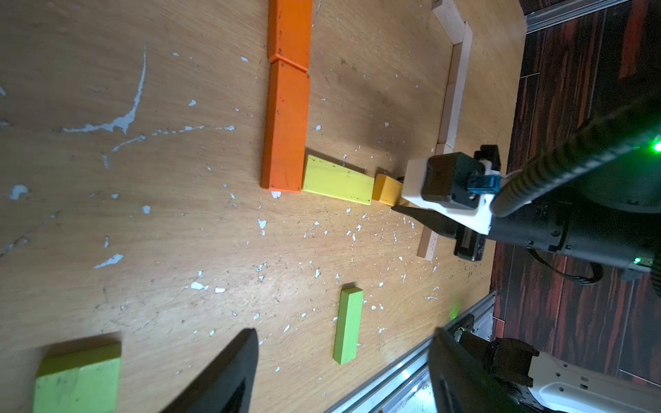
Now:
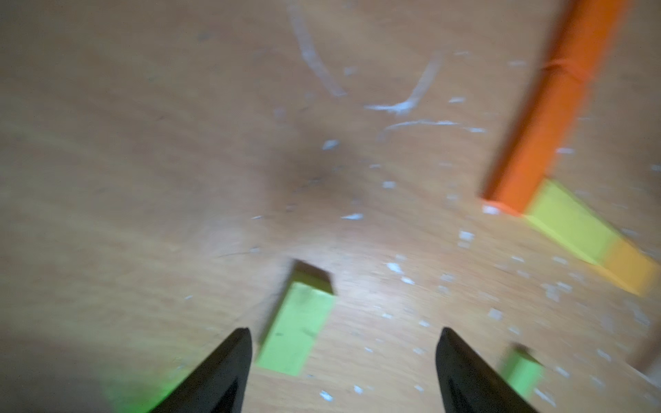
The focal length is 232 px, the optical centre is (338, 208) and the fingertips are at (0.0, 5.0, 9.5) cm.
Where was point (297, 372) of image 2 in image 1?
out of view
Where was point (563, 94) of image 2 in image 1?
[292, 83]
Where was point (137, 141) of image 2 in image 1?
out of view
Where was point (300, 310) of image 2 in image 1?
[69, 400]
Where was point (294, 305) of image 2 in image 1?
[54, 401]
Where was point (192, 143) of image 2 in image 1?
out of view
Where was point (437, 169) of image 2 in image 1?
[203, 175]
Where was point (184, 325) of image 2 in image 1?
out of view
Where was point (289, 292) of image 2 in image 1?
[35, 394]
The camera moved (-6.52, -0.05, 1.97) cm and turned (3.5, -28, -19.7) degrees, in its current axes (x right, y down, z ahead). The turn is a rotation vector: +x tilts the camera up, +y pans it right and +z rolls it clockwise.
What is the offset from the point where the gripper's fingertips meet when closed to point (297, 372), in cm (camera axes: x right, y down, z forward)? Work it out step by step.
In image 1: out of view, so can't triangulate
Depth ≈ 15.5 cm
Right of the camera ≈ -2.7 cm
Down from the camera ≈ 10.3 cm
Offset = (right, down, depth) - fingertips = (-2.7, 10.3, 15.5) - (0.0, 5.0, 9.5) = (-2.7, 5.3, 6.0) cm
Would closing now pinch that exact spot? no
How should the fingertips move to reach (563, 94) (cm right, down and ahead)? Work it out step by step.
In image 1: (292, 83)
Lens distortion: small
Without the rotation = (292, 83) rotated by (-3.5, 28, 19.7) degrees = (451, 105)
Shift in x = 451 - 563 = -112 px
Pixels from centre = 451 - 338 = 113 px
Depth = (focal length × move right - pixels from centre × move ahead) / shift = (232 × (-6.52) - 113 × 1.97) / (-112) = (-1512.64 - 222.61) / (-112) = -1735.25 / (-112) = 15.5 cm
Right of the camera ≈ 15.1 cm
Down from the camera ≈ -7.2 cm
Offset = (right, down, depth) - fingertips = (15.1, -7.2, 15.5) - (0.0, 5.0, 9.5) = (15.1, -12.2, 6.0) cm
Would closing now pinch that exact spot? no
